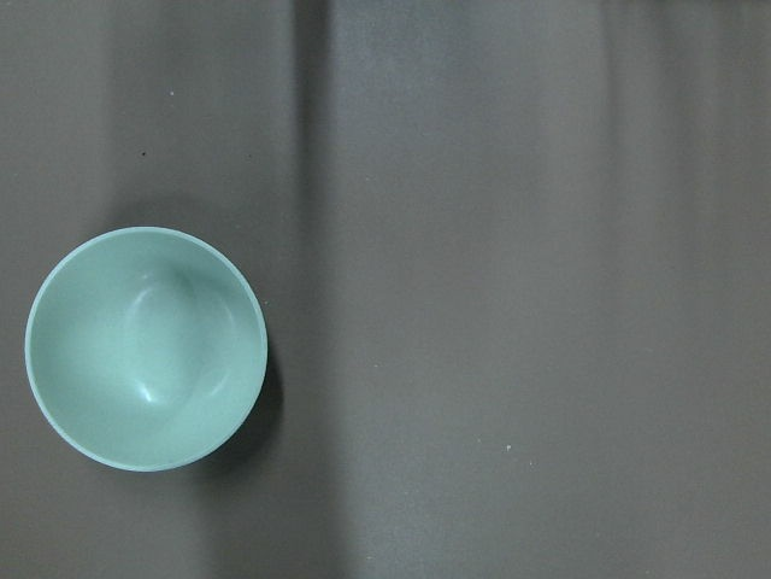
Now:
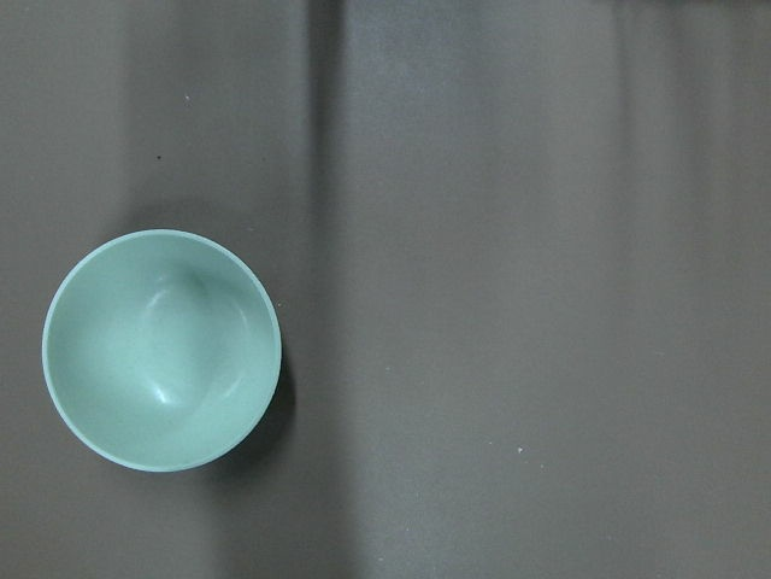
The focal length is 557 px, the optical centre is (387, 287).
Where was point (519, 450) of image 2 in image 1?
[508, 448]
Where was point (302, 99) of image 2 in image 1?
[289, 95]
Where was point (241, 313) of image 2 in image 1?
[227, 310]
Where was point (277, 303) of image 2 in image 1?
[264, 301]
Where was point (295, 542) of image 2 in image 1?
[284, 541]
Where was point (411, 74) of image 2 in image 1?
[398, 69]
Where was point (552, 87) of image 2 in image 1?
[540, 82]
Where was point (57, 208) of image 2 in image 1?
[40, 205]
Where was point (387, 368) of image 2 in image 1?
[375, 366]
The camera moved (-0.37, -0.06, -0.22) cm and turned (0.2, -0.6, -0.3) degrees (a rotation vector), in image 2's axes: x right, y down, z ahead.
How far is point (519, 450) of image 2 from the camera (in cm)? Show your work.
In image 1: (508, 448)
Lens distortion: small
Without the rotation = (508, 448) rotated by (-0.2, 0.6, 0.3) degrees = (513, 451)
Shift in x = 513 - 519 = -6 px, too small to triangulate
Depth ~ 36.4 cm
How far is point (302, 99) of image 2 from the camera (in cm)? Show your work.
In image 1: (289, 95)
Lens distortion: small
Without the rotation = (289, 95) rotated by (-0.2, 0.6, 0.3) degrees = (296, 97)
Shift in x = 296 - 302 = -6 px, too small to triangulate
Depth ~ 36.6 cm
